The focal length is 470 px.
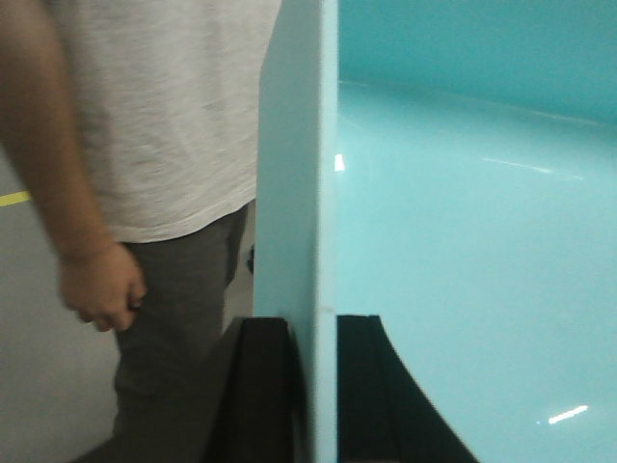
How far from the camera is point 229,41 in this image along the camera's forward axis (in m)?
0.518

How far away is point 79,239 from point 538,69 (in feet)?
1.491

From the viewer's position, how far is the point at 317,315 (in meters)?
0.088

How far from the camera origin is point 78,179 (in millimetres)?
481

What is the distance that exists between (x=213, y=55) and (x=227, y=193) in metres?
0.180

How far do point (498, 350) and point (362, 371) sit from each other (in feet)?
0.499

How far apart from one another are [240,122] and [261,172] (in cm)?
38.2

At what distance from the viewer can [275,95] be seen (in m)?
0.179

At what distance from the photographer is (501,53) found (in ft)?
0.751

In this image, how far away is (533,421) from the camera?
20.7cm

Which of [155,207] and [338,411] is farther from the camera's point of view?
[155,207]

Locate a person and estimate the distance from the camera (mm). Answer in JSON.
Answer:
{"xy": [165, 116], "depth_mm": 491}

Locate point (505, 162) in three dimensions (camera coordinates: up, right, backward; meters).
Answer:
(0.025, 0.104, -0.241)

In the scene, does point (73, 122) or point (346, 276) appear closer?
point (346, 276)

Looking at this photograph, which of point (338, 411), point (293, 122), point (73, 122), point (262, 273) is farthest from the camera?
point (73, 122)

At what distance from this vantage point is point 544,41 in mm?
226

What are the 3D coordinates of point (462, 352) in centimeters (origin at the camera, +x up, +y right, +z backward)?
(-6.2, 7.1, -21.0)

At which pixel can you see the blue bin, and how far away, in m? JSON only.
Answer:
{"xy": [463, 242], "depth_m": 0.225}

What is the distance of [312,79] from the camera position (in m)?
0.112
